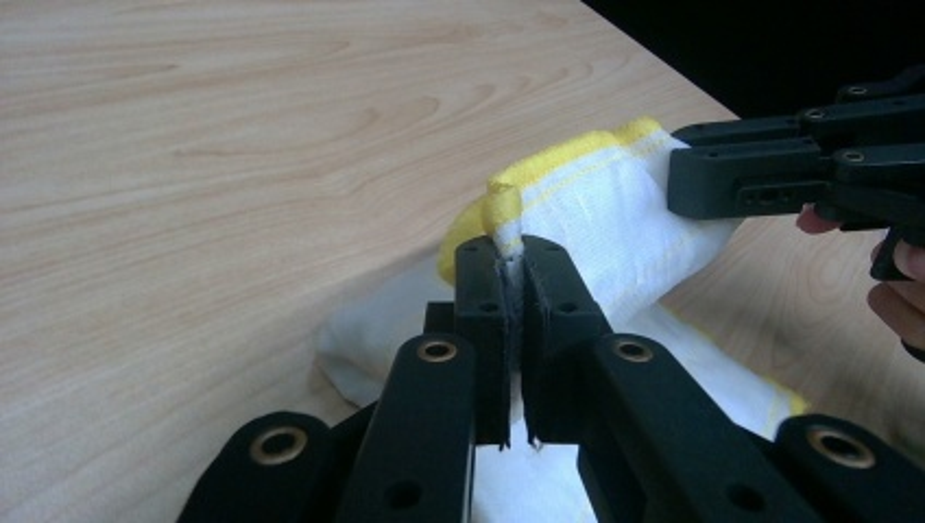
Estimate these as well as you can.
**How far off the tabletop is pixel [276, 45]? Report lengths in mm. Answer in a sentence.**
Measured up from the tabletop, pixel [276, 45] is at 0 mm.

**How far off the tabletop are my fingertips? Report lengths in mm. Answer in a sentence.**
The tool tip's height over the tabletop is 64 mm.

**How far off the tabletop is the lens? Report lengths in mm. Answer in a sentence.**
The lens's height over the tabletop is 148 mm.

